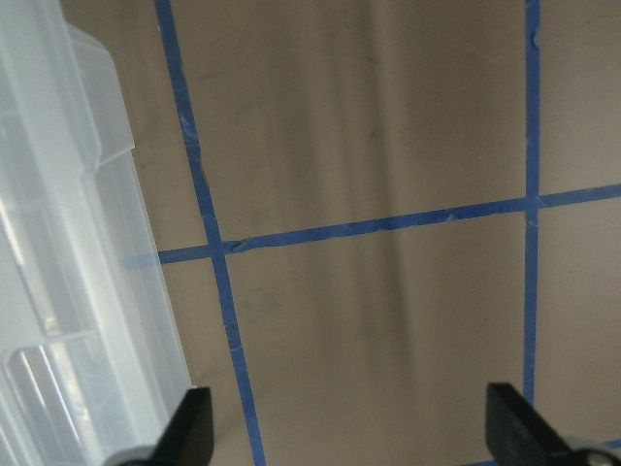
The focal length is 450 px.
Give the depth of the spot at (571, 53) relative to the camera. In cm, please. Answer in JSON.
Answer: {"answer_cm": 30.8}
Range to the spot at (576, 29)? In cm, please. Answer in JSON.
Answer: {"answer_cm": 30.3}
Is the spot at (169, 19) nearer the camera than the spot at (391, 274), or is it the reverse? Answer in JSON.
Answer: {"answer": "spot at (169, 19)"}
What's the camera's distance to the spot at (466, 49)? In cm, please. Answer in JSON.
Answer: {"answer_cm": 30.3}
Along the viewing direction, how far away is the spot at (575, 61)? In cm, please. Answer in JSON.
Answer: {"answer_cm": 30.9}
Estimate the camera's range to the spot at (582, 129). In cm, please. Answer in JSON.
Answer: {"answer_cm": 32.3}
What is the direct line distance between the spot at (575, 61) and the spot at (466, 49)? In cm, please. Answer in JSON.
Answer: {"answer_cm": 7.8}
